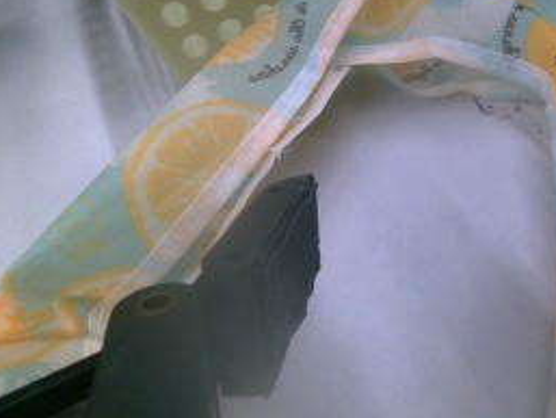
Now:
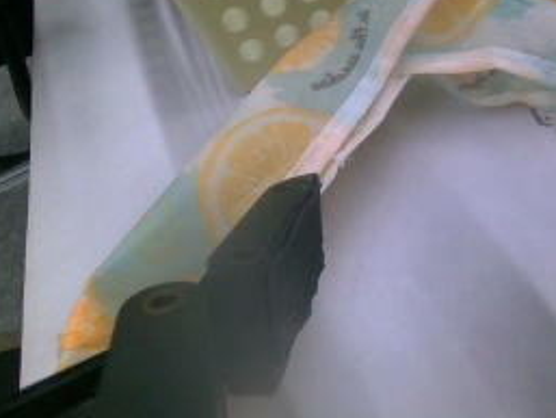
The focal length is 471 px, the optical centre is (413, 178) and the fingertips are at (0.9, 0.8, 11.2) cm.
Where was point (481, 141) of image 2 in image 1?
[425, 131]
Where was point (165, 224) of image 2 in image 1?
[88, 218]
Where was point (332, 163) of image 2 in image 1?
[268, 155]
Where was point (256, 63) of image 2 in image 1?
[200, 58]
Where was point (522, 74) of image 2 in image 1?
[461, 63]
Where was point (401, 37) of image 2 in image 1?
[338, 28]
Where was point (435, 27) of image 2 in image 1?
[375, 17]
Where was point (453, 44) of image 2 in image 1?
[393, 34]
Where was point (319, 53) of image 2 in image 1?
[257, 45]
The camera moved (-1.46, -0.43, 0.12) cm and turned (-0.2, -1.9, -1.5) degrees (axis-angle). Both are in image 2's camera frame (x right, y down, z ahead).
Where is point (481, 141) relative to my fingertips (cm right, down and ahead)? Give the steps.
In image 1: (425, 131)
Lens distortion: small
With the camera's turn undone = (425, 131) rotated by (0.2, 1.9, 1.5) degrees = (442, 130)
Parallax in x = 442 − 481 = -39 px
Pixels from centre = 442 − 413 = 29 px
Depth = (focal length × move right − pixels from centre × move ahead) / parallax = (471 × (-1.46) − 29 × 0.12) / (-39) = (-687.66 − 3.48) / (-39) = -691.14 / (-39) = 17.7 cm
Right of the camera = (x − centre x) × depth / focal length = (481 − 413) × 17.7 / 471 = 2.6 cm
Down from the camera = (y − centre y) × depth / focal length = (141 − 178) × 17.7 / 471 = -1.4 cm
Offset = (right, down, depth) − fingertips = (2.6, -1.4, 17.7) − (0.9, 0.8, 11.2) = (1.7, -2.2, 6.5) cm
Would the fingertips close on that exact spot? no
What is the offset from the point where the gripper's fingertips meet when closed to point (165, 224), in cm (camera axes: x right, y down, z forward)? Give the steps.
In image 1: (88, 218)
Lens distortion: small
With the camera's turn undone = (88, 218) rotated by (0.2, 1.9, 1.5) degrees = (110, 207)
Parallax in x = 110 − 165 = -55 px
Pixels from centre = 110 − 413 = -303 px
Depth = (focal length × move right − pixels from centre × move ahead) / parallax = (471 × (-1.46) − (-303) × 0.12) / (-55) = (-687.66 − (-36.36)) / (-55) = -651.3 / (-55) = 11.8 cm
Right of the camera = (x − centre x) × depth / focal length = (165 − 413) × 11.8 / 471 = -6.2 cm
Down from the camera = (y − centre y) × depth / focal length = (224 − 178) × 11.8 / 471 = 1.2 cm
Offset = (right, down, depth) − fingertips = (-6.2, 1.2, 11.8) − (0.9, 0.8, 11.2) = (-7.1, 0.4, 0.6) cm
Would the fingertips close on that exact spot? no
